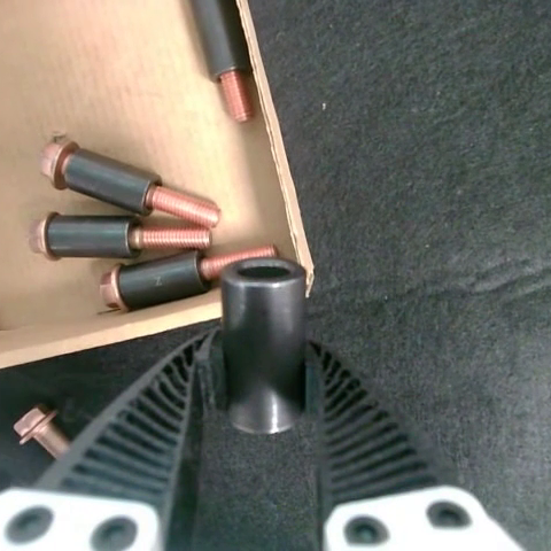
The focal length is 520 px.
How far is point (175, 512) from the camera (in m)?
0.082
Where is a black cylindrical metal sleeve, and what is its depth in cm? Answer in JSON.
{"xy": [262, 289], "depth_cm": 11.4}
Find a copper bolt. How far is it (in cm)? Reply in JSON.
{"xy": [234, 85], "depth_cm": 20.0}
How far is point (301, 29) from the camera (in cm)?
20.6
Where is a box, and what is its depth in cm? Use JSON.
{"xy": [13, 74], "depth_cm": 22.2}
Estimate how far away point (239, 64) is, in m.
0.197
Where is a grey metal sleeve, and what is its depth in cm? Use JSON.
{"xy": [119, 184], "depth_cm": 20.7}
